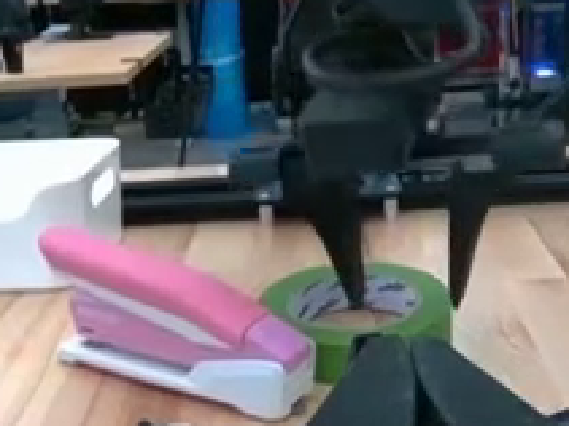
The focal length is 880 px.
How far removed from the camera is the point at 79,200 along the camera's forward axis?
64.2cm

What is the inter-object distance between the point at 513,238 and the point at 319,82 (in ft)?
1.089

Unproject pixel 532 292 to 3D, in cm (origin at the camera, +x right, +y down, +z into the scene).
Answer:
(16.9, 5.4, 58.3)

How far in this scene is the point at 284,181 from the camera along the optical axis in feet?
1.565

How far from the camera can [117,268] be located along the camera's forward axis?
489 millimetres

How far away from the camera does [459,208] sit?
0.455 m

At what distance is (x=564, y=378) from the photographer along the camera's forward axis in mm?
474

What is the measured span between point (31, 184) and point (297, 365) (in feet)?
1.257

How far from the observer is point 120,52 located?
2.318 metres

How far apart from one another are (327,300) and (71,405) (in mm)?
159

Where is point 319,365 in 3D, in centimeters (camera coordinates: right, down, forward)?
(2.0, 8.4, 48.2)

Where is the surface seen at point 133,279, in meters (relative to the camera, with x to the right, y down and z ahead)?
(-0.082, 0.036, 0.483)

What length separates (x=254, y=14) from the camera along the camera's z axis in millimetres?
4846

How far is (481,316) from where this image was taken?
1.825 feet

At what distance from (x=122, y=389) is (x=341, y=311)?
5.23 inches

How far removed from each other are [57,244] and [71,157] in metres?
0.241

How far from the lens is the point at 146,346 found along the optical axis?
0.494 m
